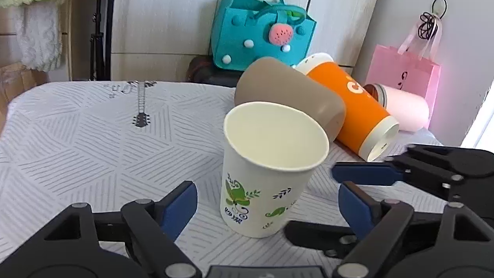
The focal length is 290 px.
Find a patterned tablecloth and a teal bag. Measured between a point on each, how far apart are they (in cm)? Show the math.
Patterned tablecloth: pixel (76, 146), depth ≈ 22.7 cm
Teal bag: pixel (261, 32), depth ≈ 83.0 cm
Offset in the image plane ≈ 31.7 cm
Depth offset = 83.0 − 22.7 = 60.3 cm
Total distance = √(offset in the image plane² + depth offset²) = √(31.7² + 60.3²) = 68.1 cm
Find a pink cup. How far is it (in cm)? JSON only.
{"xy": [403, 107], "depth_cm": 39.4}
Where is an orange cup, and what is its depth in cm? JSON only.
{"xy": [352, 111], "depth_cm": 31.7}
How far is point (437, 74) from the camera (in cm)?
85.0
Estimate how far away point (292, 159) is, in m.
0.189
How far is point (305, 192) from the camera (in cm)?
26.0
